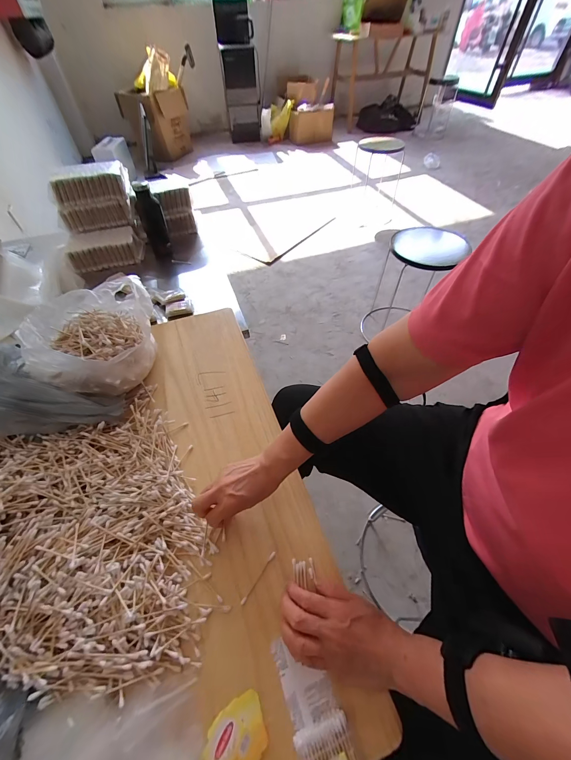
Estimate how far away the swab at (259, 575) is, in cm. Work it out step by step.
Edge pixels: (275, 552), (241, 605)
True size ~ 8.7 cm
Size in the image = sqrt((275 - 241)**2 + (605 - 552)**2) = 63 px
Focal length ~ 290 px
Depth = focal length * true size / size in the image = 290 * 8.7 / 63 = 40.0 cm
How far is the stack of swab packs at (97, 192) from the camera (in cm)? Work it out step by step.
Edge pixels: (52, 197), (135, 197)
True size ~ 26.9 cm
Size in the image = 135 - 52 = 83 px
Depth = focal length * true size / size in the image = 290 * 26.9 / 83 = 94.0 cm
